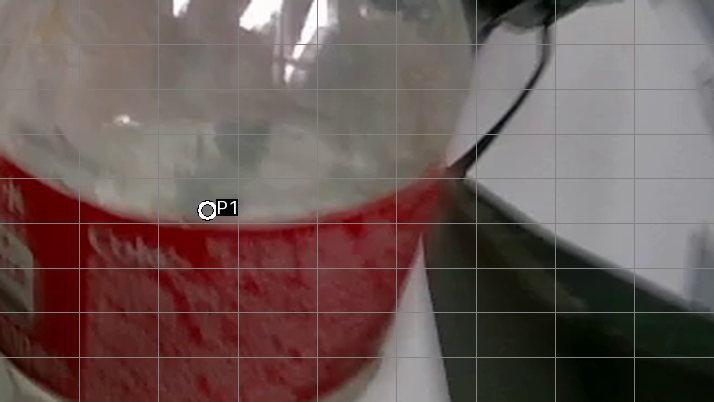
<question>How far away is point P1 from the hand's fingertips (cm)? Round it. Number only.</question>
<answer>6</answer>
